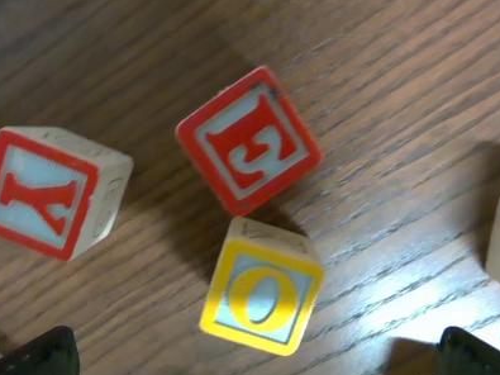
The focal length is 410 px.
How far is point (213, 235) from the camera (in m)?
0.146
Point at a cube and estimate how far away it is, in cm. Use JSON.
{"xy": [267, 279], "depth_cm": 11.6}
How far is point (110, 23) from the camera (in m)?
0.134
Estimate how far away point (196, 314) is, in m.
0.151
